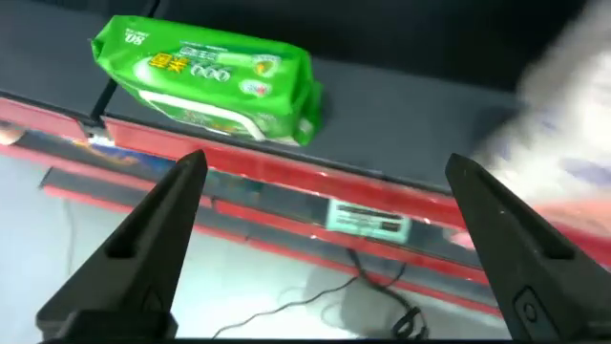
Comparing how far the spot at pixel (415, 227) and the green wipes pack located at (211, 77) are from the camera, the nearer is the green wipes pack located at (211, 77).
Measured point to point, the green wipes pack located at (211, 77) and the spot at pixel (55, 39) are 12.0 inches apart.
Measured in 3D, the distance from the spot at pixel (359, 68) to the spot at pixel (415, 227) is 17.6 inches.
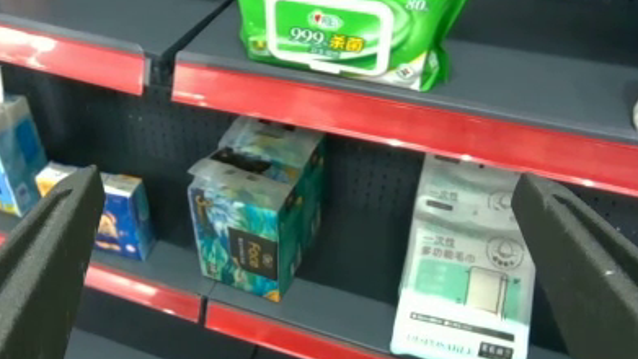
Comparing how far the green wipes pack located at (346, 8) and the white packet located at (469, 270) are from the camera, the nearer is the green wipes pack.
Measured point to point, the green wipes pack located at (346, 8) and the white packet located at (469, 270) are 17.0 inches apart.
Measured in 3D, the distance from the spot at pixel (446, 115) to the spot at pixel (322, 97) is 4.4 inches.
